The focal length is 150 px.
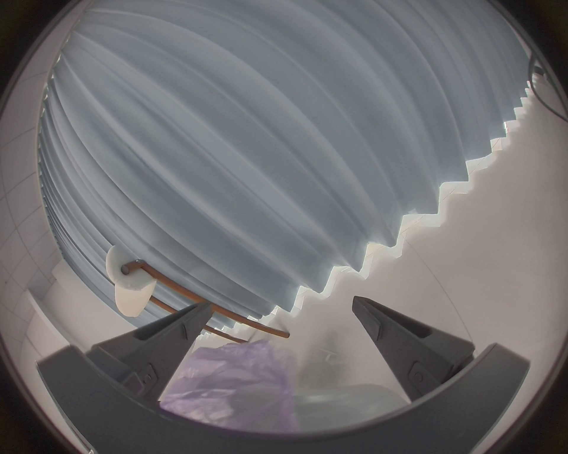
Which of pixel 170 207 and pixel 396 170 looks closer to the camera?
pixel 396 170

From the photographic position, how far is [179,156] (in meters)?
0.417

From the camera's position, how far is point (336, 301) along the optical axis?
1.920 feet

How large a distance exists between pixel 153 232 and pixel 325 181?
742 millimetres

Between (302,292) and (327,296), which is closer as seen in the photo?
(327,296)

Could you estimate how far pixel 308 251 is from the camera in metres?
0.637

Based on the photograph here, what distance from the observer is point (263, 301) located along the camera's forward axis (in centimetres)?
77.5

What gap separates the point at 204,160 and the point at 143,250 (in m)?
0.539

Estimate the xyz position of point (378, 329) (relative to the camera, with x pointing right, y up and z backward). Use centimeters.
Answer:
(5.0, -5.4, -6.3)

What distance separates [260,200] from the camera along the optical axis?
543 mm

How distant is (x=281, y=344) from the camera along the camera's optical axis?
625mm

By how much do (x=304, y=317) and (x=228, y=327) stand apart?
0.697 m

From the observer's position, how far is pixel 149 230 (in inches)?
21.70

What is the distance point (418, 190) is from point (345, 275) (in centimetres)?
45.6

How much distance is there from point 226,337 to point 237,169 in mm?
871

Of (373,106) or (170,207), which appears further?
(170,207)

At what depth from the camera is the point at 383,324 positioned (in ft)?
0.199

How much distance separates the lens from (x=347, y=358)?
38.8 cm

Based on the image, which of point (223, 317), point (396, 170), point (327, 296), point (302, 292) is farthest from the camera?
point (223, 317)

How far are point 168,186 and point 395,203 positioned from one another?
906 mm

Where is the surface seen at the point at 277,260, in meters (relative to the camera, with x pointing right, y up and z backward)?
(-0.020, -0.125, -0.562)

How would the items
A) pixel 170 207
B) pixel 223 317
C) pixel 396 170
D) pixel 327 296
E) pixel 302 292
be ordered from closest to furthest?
pixel 396 170 < pixel 170 207 < pixel 327 296 < pixel 302 292 < pixel 223 317

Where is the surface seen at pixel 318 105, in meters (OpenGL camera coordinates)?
(0.096, 0.324, -0.335)
